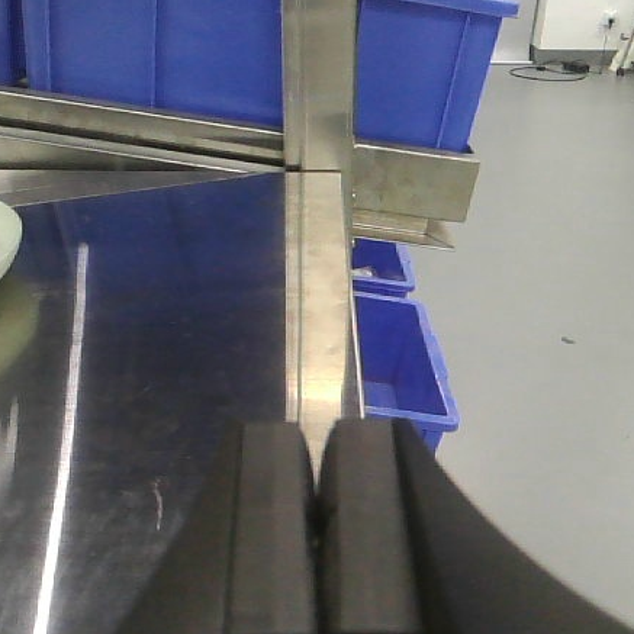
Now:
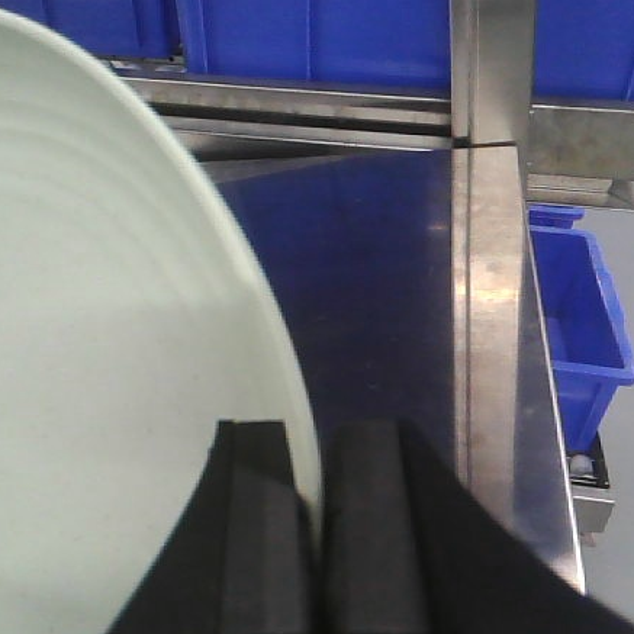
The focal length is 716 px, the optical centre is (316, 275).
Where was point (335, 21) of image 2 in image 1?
[180, 53]
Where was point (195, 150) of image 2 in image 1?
[33, 158]
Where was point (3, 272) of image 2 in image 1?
out of view
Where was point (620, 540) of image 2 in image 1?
hidden
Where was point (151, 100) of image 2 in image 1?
out of view
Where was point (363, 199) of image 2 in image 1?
[198, 207]
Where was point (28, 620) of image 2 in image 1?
out of view
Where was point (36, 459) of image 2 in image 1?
out of view
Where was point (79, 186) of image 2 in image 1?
out of view
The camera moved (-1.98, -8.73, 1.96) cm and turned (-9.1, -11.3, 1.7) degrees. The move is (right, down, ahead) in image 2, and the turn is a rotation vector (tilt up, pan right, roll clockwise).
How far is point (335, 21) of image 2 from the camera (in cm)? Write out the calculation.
Match in image 1: (180, 53)
Lens distortion: small
With the camera's turn undone = (180, 53) rotated by (9.1, 11.3, -1.7) degrees = (310, -71)
Shift in y = -71 - 21 = -92 px
Pixels from centre = -71 - 275 = -346 px
Depth = (focal length · move down - pixels from centre · move ahead) / shift = (716 · (-8.73) - (-346) · 1.96) / (-92) = (-6250.68 - (-678.16)) / (-92) = -5572.52 / (-92) = 60.6 cm
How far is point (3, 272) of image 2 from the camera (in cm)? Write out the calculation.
Match in image 1: out of view, so can't triangulate
Depth ≈ 16.0 cm
